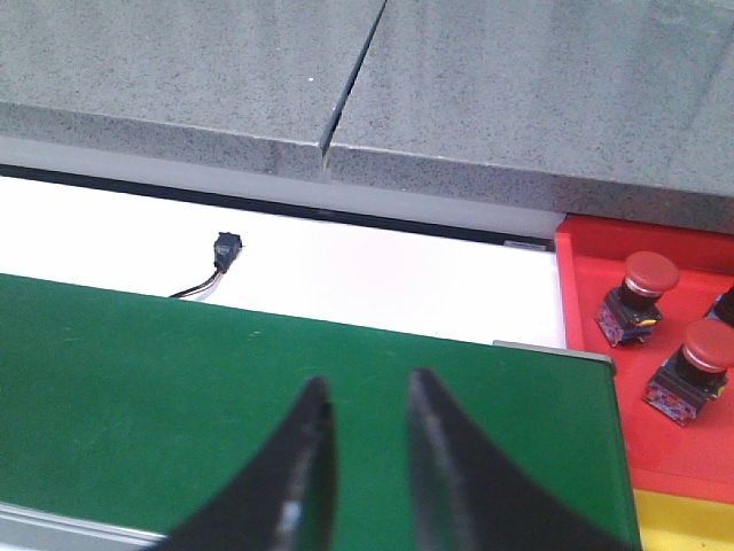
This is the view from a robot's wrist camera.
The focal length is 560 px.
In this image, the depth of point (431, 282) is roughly 0.50 m.
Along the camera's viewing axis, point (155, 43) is 0.60 m out.
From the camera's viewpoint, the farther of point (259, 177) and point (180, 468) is point (259, 177).
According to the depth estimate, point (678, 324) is 0.47 m from the camera.
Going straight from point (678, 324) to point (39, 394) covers 0.47 m.
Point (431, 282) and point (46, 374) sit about 0.30 m from each other.
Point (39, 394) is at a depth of 0.34 m.
